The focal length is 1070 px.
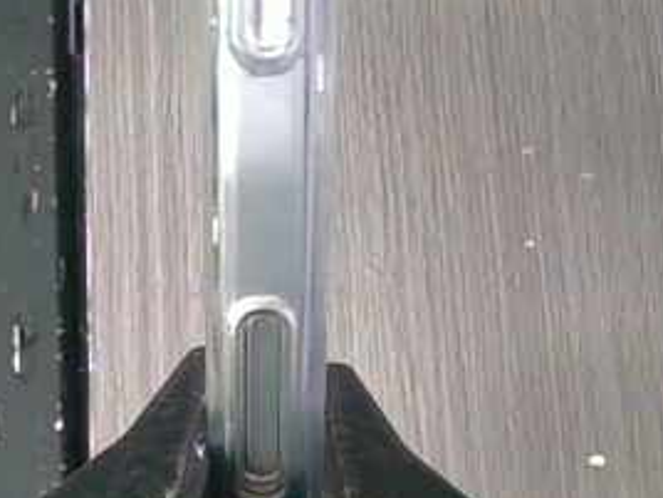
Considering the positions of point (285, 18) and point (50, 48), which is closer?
point (285, 18)

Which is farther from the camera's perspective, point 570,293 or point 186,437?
point 570,293

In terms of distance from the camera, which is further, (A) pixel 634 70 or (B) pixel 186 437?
(A) pixel 634 70

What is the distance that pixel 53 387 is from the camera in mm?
421

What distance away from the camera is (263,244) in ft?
0.302

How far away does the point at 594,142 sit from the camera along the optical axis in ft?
1.306

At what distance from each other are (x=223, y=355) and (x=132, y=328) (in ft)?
1.090

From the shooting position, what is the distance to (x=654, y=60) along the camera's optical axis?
399mm

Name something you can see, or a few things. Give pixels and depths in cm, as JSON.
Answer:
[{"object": "phone case", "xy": [263, 30], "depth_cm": 8.6}]

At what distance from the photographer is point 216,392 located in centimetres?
9.8

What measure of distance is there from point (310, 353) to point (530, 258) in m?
0.309

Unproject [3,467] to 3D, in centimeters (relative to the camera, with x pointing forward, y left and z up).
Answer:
(42.0, 13.1, -8.7)

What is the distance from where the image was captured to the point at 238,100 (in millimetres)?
88

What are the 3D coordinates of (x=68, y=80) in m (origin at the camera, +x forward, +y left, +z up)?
(0.444, 0.111, 0.070)

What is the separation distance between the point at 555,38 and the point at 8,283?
236 millimetres

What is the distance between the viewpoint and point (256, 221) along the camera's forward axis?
0.091 meters

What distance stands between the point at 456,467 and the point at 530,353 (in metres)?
0.049

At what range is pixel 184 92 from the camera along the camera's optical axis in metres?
0.430
